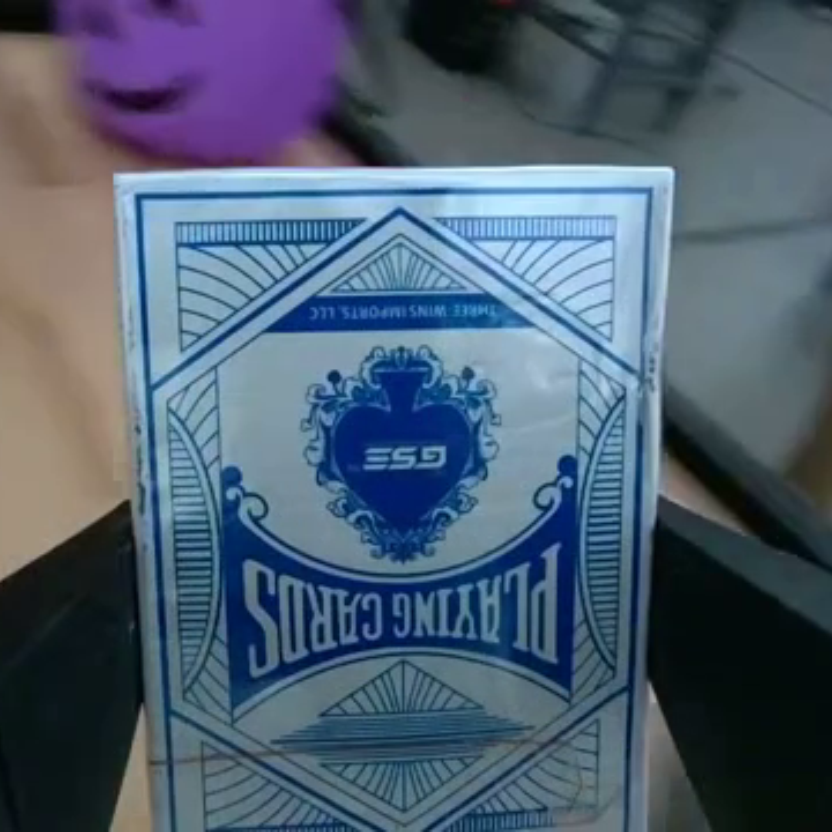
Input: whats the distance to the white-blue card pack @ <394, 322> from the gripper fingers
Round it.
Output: about 4 cm
